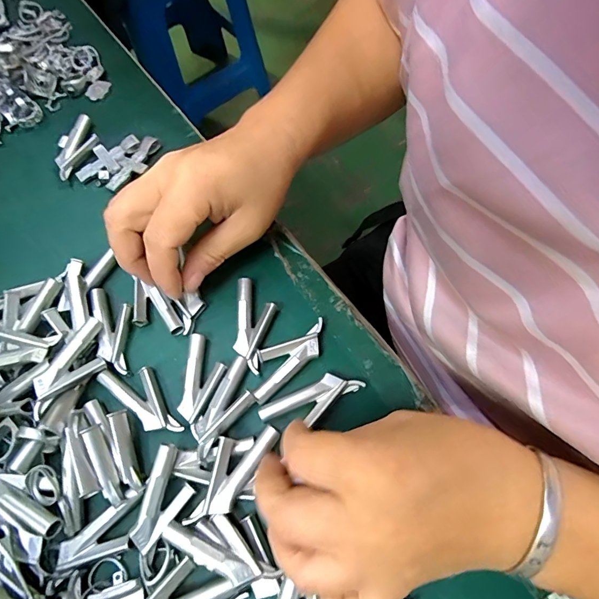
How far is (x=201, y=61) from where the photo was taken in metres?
1.330

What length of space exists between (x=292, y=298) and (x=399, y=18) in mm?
195

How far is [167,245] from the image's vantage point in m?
0.217

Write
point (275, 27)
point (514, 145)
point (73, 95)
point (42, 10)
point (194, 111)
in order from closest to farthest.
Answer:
point (514, 145) → point (73, 95) → point (42, 10) → point (194, 111) → point (275, 27)

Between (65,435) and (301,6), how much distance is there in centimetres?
162.5

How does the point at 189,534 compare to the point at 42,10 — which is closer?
the point at 189,534

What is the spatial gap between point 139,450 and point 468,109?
0.258 meters

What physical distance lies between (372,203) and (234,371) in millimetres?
802

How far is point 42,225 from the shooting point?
0.313 metres

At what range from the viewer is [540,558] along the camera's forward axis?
0.159 meters

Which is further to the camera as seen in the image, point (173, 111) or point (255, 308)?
point (173, 111)

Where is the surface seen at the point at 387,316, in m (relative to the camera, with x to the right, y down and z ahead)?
(0.079, 0.015, 0.358)

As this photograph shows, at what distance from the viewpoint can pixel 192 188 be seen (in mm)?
216

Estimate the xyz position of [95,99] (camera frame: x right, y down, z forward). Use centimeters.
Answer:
(-18.2, -17.8, 35.6)

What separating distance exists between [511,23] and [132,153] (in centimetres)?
27.5

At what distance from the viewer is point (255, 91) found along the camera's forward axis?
1117 millimetres

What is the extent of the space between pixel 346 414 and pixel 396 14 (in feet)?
0.846

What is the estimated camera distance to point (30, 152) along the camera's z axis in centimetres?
34.0

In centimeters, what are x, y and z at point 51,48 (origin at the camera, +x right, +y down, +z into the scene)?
(-23.3, -23.6, 37.5)

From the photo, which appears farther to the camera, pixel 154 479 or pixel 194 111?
pixel 194 111

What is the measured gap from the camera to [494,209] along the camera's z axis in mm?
192

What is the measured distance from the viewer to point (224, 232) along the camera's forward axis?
242 mm

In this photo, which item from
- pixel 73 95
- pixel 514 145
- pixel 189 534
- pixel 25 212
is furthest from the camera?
pixel 73 95
